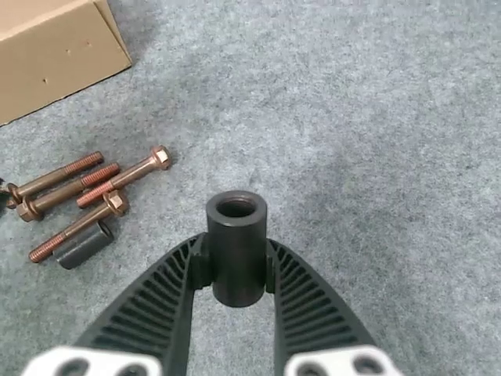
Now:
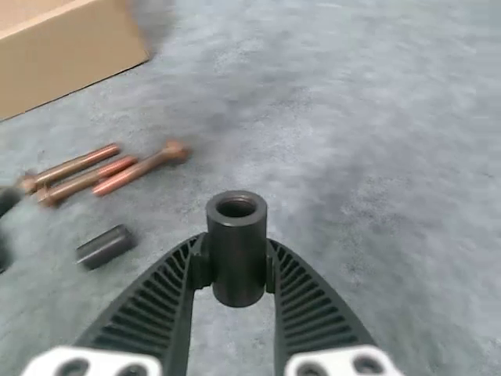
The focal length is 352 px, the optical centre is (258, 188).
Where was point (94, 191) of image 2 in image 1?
[78, 202]
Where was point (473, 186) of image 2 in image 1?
[454, 179]
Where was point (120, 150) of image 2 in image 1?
[104, 159]
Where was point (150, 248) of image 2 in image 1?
[134, 256]
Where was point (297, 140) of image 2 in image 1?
[281, 141]
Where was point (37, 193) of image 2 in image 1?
[20, 206]
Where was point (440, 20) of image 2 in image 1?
[418, 16]
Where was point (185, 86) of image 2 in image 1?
[168, 91]
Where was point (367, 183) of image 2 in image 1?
[350, 181]
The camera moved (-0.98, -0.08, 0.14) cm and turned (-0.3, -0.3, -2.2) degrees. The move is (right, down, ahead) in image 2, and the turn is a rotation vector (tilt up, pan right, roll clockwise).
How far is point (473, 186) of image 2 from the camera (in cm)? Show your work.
In image 1: (454, 179)
Lens distortion: small
Without the rotation = (454, 179) rotated by (0.3, 0.3, 2.2) degrees = (457, 185)
Shift in x = 457 − 473 = -16 px
Pixels from centre = 457 − 258 = 199 px
Depth = (focal length × move right − pixels from centre × move ahead) / shift = (352 × (-0.98) − 199 × 0.14) / (-16) = (-344.96 − 27.86) / (-16) = -372.82 / (-16) = 23.3 cm
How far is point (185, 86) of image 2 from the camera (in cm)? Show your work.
In image 1: (168, 91)
Lens distortion: small
Without the rotation = (168, 91) rotated by (0.3, 0.3, 2.2) degrees = (174, 86)
Shift in x = 174 − 185 = -11 px
Pixels from centre = 174 − 258 = -84 px
Depth = (focal length × move right − pixels from centre × move ahead) / shift = (352 × (-0.98) − (-84) × 0.14) / (-11) = (-344.96 − (-11.76)) / (-11) = -333.2 / (-11) = 30.3 cm
